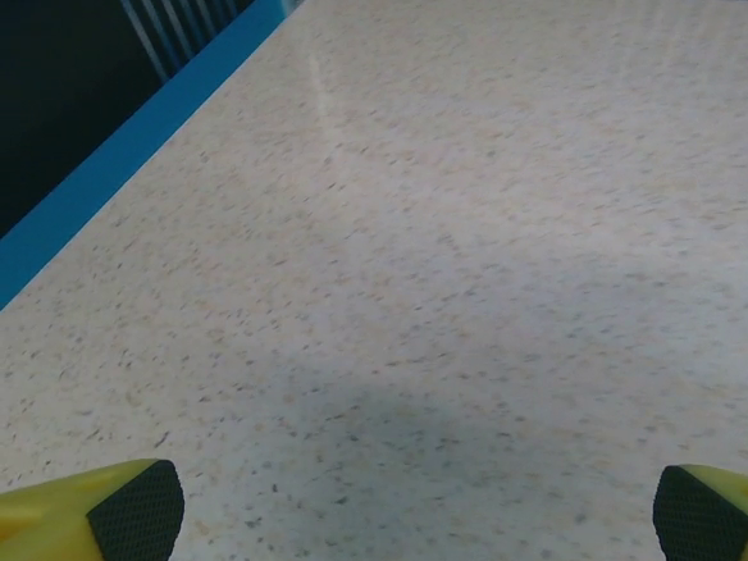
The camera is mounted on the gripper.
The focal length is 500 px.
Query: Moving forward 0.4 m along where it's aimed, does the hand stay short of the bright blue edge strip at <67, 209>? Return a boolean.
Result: false
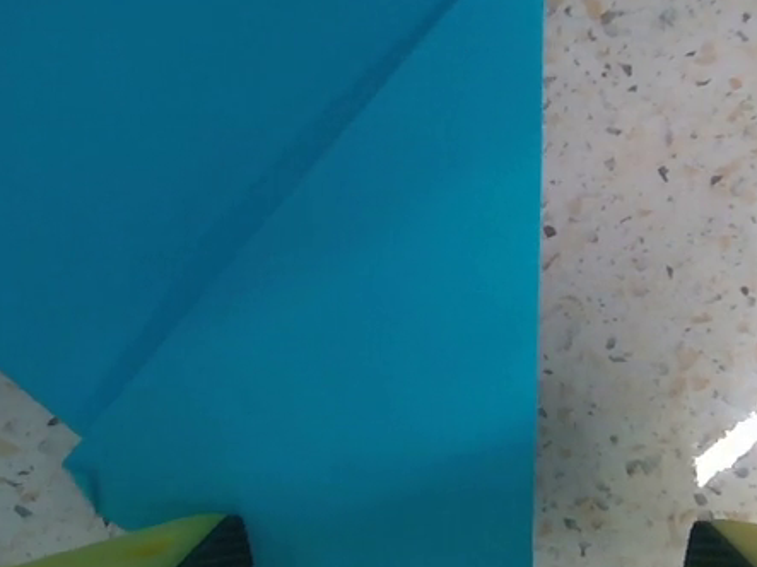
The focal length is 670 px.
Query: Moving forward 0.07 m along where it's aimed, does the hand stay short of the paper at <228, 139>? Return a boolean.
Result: false
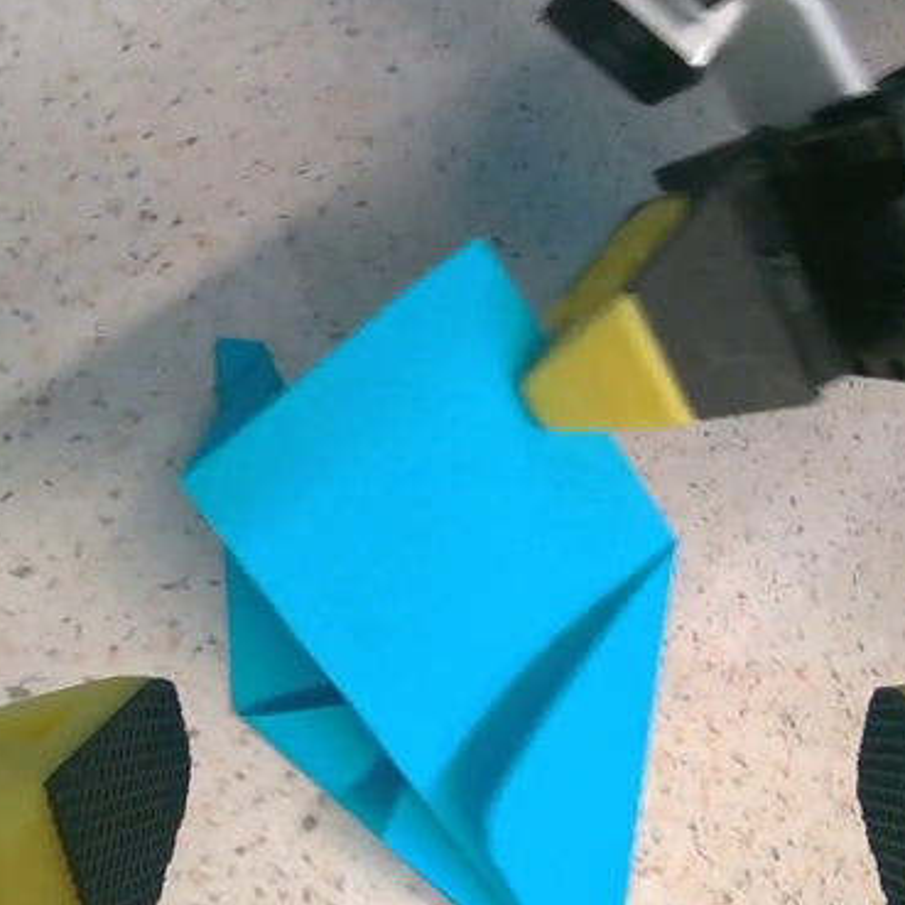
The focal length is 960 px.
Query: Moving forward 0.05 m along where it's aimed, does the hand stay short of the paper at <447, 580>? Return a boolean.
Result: true
